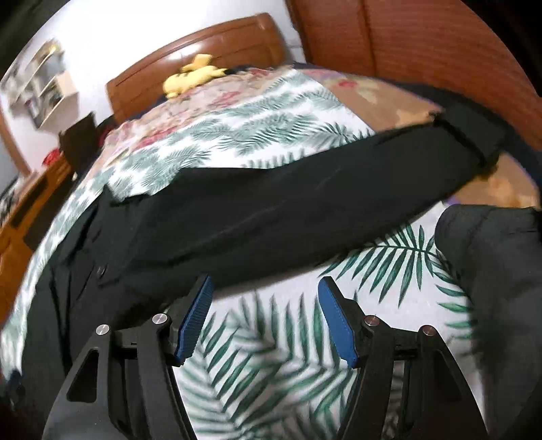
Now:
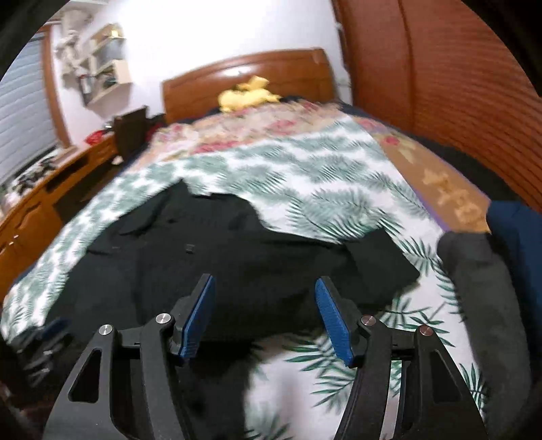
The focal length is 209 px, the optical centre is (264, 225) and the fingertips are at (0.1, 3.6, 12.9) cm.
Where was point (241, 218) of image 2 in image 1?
[153, 215]
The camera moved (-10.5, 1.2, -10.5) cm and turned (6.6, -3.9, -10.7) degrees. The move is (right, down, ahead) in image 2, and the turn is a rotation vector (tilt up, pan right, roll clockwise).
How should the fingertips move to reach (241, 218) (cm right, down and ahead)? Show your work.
In image 1: (153, 215)
Lens distortion: too large to triangulate
Depth ≈ 36.8 cm
Right of the camera ≈ -4.2 cm
Down from the camera ≈ -1.1 cm
From the fingertips = (right, down, depth) - fingertips = (-4.2, -1.1, 36.8) - (0.1, 3.6, 12.9) = (-4.3, -4.7, 23.9) cm
Is that point where the fingertips would close? no
